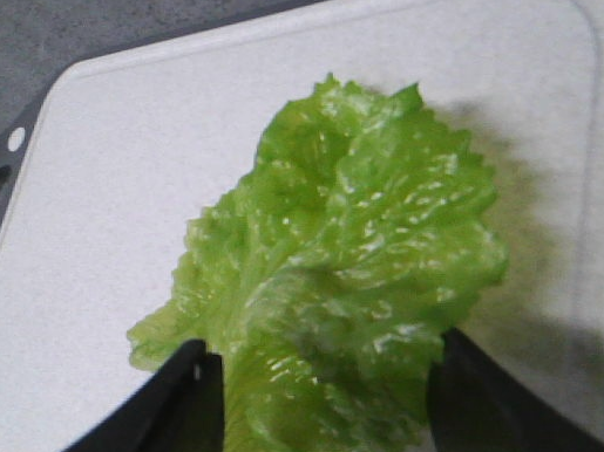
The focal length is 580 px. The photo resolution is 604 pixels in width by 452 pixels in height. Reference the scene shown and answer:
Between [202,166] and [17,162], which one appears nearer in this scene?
[202,166]

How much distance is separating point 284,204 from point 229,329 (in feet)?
0.127

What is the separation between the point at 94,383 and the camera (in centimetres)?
22.6

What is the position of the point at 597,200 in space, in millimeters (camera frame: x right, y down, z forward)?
(68, -6, 133)

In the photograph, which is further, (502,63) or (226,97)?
(226,97)

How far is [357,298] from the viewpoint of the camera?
0.132 m

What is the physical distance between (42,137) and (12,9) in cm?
16.1

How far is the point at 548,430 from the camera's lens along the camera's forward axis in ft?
0.251

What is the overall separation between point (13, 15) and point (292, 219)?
35.2 cm

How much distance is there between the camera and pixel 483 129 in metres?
0.157

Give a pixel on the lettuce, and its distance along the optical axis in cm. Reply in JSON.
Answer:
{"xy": [338, 268], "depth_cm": 14.2}

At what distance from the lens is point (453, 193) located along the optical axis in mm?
130

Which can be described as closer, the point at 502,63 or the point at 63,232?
the point at 502,63

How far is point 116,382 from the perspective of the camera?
21.8 centimetres

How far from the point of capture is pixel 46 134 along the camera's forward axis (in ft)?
1.034

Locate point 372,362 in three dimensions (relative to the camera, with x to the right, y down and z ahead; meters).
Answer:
(0.015, 0.029, 0.124)

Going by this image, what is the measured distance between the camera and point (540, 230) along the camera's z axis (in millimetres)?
140
